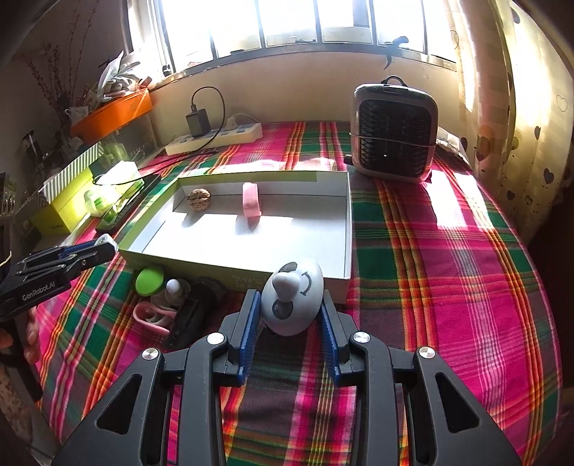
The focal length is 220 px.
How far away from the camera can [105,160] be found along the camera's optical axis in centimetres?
45.6

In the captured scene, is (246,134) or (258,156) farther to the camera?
(246,134)

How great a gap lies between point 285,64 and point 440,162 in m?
0.422

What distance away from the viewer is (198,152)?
1.520 ft

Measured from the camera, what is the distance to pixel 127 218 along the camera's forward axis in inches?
12.10

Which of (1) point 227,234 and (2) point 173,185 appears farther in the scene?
(2) point 173,185

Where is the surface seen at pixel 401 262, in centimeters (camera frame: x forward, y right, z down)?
(18.6, 10.9, 2.1)

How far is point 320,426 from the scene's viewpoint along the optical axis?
0.342 feet

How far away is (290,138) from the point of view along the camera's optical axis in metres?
0.435

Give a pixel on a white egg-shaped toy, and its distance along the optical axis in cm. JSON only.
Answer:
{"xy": [291, 298], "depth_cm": 10.3}

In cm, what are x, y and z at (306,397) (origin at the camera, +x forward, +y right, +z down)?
(12.0, 1.4, 10.5)

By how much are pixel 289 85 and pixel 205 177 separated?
371 millimetres

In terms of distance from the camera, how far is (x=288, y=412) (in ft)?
0.373

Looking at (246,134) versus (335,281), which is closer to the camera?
(335,281)

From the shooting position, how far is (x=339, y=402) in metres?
0.114

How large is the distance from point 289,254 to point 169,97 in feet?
2.074

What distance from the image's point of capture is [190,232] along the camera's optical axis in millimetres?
252

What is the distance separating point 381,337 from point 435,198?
8.36 inches

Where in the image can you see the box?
(347, 230)

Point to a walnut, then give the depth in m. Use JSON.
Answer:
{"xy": [198, 199], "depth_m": 0.268}

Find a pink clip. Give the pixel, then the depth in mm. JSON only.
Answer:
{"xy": [250, 199], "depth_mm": 243}
